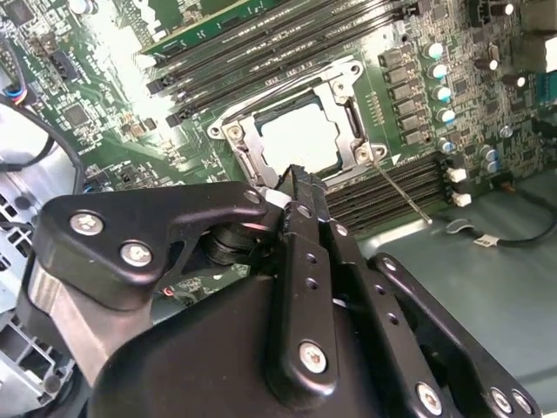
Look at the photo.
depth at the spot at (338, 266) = 4.1 in.
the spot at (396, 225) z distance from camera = 10.1 in.
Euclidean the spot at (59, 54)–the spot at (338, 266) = 7.8 in.
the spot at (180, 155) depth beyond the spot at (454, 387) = 5.6 in.
